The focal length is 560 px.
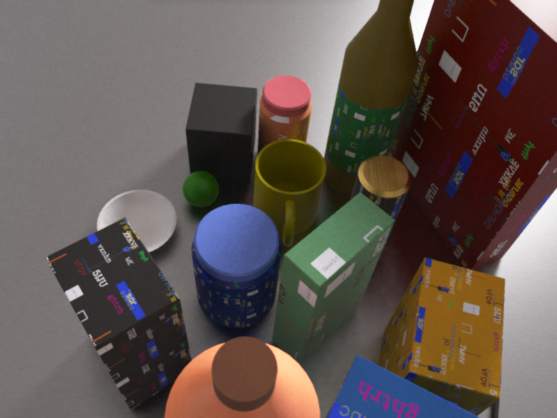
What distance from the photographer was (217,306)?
55.0 centimetres

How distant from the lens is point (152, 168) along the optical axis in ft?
2.318

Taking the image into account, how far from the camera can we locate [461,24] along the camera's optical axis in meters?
0.522

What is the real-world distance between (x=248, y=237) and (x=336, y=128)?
0.189 metres

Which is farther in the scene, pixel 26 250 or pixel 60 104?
pixel 60 104

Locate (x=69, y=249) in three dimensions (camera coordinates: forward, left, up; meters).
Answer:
(0.447, 0.167, -0.033)

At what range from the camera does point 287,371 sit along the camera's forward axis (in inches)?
11.87

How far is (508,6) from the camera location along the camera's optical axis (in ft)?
1.527

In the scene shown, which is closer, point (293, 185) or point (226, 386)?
point (226, 386)

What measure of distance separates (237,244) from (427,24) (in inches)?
11.61

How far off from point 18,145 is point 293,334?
44.1 cm

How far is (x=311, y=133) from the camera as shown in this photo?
75.7 cm

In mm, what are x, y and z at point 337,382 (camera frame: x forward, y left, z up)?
(565, -60, -176)

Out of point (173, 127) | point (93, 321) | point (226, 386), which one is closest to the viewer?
point (226, 386)

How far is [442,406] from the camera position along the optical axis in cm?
36.0

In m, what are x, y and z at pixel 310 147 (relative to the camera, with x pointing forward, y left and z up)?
(0.633, -0.037, 0.070)

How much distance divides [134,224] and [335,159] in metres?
0.248

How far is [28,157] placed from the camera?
704 mm

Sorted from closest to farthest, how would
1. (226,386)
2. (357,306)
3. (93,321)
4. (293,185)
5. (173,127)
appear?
(226,386), (93,321), (357,306), (293,185), (173,127)

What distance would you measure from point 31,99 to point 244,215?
41.0 cm

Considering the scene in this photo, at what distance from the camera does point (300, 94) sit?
631 millimetres

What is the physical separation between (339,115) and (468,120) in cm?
13.7
